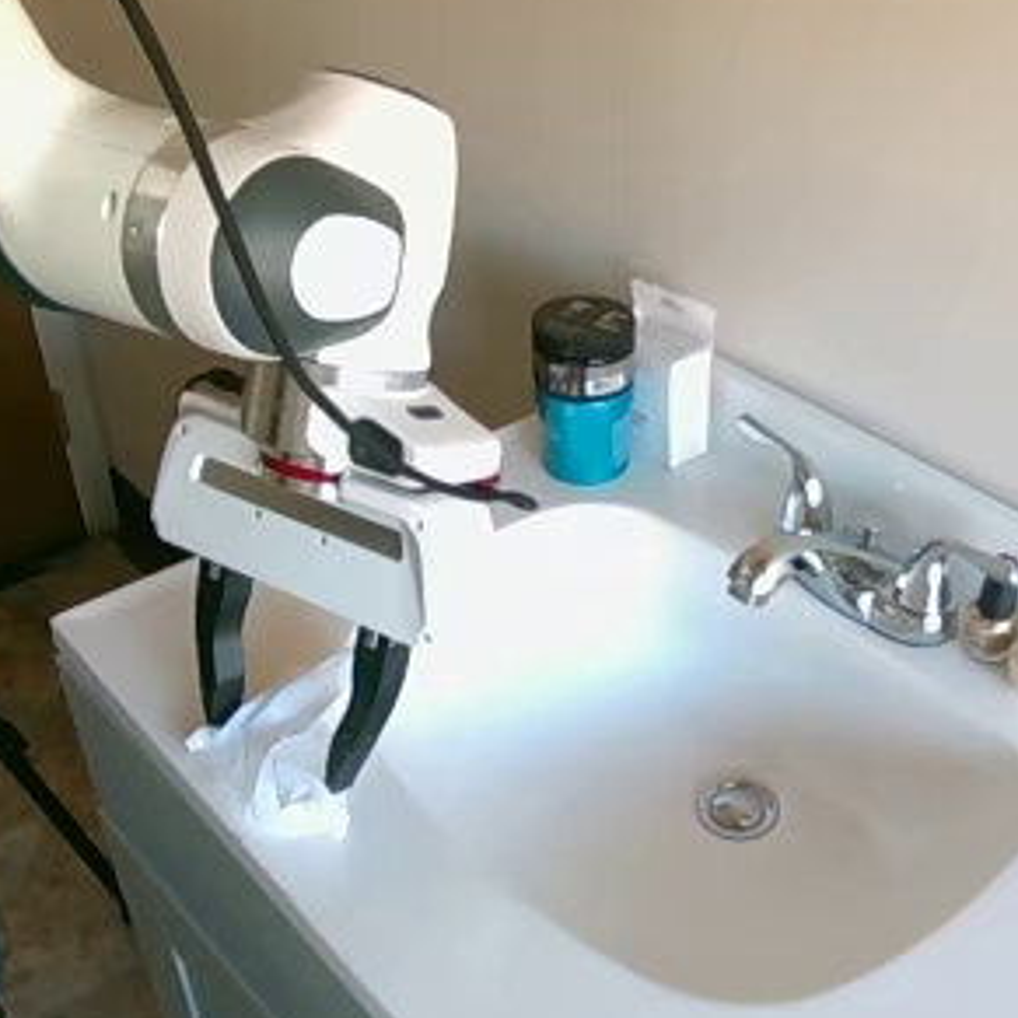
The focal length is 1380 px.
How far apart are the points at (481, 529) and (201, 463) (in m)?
0.168
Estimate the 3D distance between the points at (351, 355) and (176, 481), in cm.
15.2
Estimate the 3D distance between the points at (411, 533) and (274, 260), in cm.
15.3
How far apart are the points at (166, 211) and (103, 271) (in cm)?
4.4
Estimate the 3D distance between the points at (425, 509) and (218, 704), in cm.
19.6
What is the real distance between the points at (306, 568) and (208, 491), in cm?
7.7
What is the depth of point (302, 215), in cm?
55.3
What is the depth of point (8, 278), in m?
0.601
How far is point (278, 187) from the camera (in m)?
0.549
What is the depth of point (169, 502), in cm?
73.3
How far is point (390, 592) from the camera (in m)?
0.662
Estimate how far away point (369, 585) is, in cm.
66.9
